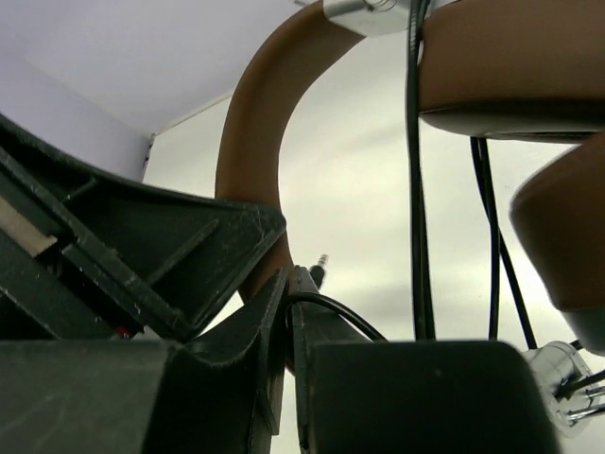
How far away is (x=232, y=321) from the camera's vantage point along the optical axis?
9.3 centimetres

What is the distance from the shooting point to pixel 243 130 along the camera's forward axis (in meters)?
0.167

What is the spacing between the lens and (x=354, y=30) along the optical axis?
138 millimetres

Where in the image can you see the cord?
[331, 307]

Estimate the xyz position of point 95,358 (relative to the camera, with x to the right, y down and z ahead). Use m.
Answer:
(-0.020, 0.013, 0.036)

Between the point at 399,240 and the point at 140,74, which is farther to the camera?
the point at 140,74

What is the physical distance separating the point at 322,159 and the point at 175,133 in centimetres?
36.6

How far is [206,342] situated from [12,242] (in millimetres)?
62

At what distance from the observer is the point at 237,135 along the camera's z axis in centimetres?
16.7

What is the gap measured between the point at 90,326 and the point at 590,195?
0.121m

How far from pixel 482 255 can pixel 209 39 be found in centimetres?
46.7

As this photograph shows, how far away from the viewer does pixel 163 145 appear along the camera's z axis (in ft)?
2.249

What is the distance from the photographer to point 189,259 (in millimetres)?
140

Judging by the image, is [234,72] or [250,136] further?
[234,72]

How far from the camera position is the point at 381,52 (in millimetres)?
438

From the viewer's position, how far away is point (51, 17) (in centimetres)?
51.0

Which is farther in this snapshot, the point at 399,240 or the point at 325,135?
the point at 325,135

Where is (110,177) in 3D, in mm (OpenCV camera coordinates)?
(-69, -19, 132)
